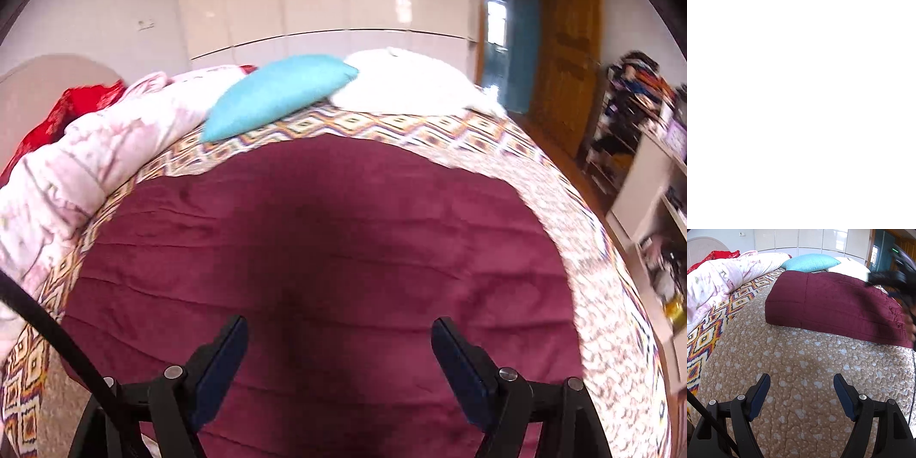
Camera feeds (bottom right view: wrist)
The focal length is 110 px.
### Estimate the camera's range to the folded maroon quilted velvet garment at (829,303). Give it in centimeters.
That's 23.9 cm.

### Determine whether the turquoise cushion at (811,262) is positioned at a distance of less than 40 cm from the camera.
no

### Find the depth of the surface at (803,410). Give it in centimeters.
It's roughly 15.3 cm from the lens.

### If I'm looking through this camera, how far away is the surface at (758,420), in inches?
Maybe 5.3 in.

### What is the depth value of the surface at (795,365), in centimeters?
Its depth is about 21.3 cm.

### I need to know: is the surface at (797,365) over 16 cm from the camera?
yes

